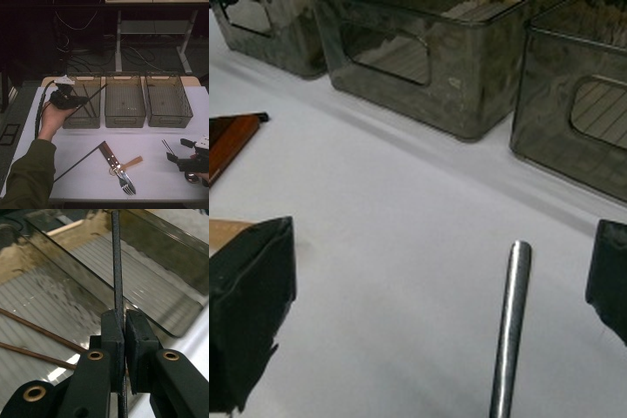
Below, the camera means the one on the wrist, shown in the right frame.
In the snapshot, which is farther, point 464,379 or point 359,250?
point 359,250

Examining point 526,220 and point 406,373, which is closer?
point 406,373

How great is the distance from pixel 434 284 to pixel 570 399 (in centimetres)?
6.9

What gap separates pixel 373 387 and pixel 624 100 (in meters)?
0.254

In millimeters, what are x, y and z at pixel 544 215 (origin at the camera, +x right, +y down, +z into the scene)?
(66, 3, 201)

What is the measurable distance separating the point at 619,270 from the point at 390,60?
0.303 m

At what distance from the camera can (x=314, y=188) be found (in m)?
0.230

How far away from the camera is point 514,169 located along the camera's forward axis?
0.748ft

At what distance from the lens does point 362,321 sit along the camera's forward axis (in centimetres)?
16.5

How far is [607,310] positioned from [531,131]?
14.5 centimetres

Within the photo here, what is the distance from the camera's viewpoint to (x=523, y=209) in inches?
8.07

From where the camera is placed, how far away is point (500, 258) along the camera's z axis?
0.183 m

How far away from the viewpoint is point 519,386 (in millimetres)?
142

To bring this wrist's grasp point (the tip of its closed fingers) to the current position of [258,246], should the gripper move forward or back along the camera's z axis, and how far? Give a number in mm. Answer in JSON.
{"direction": "back", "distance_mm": 36}

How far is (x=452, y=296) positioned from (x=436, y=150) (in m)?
0.108

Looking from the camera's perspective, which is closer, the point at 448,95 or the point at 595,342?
the point at 595,342

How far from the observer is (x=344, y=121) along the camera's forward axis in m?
0.281

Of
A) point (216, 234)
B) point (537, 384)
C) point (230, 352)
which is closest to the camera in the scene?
point (230, 352)

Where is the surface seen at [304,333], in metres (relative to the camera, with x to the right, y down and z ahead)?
(-0.050, 0.054, 0.162)

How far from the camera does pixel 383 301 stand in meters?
0.170

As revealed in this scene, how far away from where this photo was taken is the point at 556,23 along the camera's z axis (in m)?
0.203

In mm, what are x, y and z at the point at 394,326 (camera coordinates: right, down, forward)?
(-10, 50, 162)

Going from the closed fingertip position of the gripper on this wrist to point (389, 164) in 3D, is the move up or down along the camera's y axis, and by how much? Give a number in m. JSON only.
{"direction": "up", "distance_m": 0.035}

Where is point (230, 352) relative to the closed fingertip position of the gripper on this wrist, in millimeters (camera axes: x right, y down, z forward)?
(-37, 18, -48)

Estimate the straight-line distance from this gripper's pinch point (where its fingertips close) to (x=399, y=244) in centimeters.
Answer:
8.3

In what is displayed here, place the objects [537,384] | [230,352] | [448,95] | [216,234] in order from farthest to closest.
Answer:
[448,95] > [216,234] > [537,384] > [230,352]

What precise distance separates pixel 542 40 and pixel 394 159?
108mm
